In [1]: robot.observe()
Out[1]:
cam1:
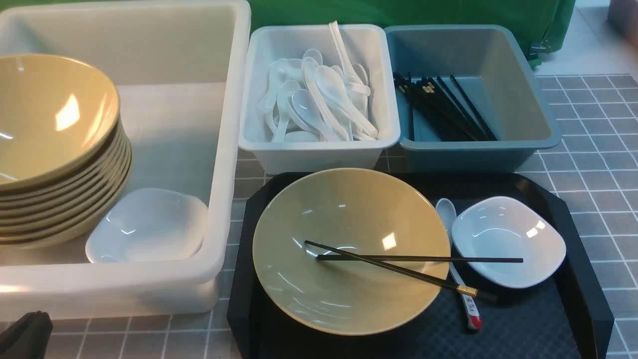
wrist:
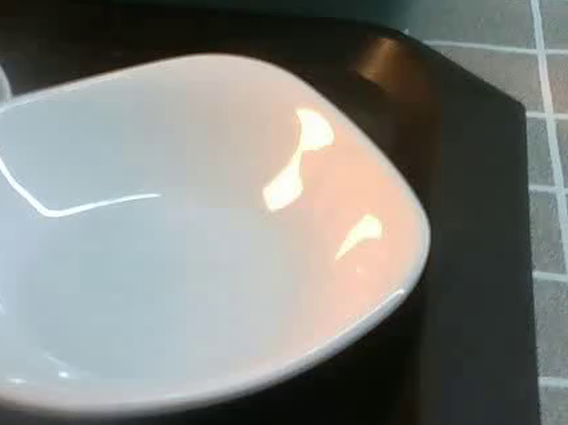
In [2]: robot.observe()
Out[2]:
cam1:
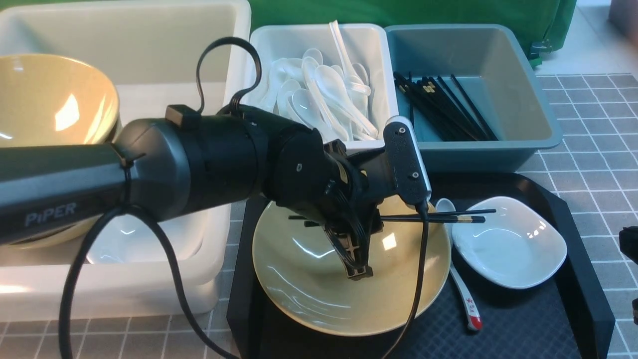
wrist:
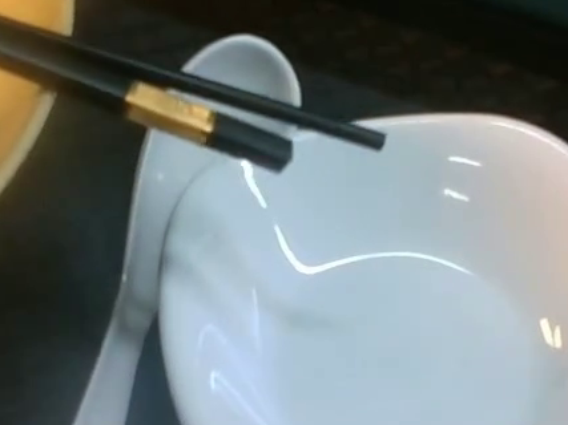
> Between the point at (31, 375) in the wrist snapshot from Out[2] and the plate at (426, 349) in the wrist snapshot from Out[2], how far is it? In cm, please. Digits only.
10.4
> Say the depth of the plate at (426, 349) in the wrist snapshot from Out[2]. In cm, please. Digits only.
32.1
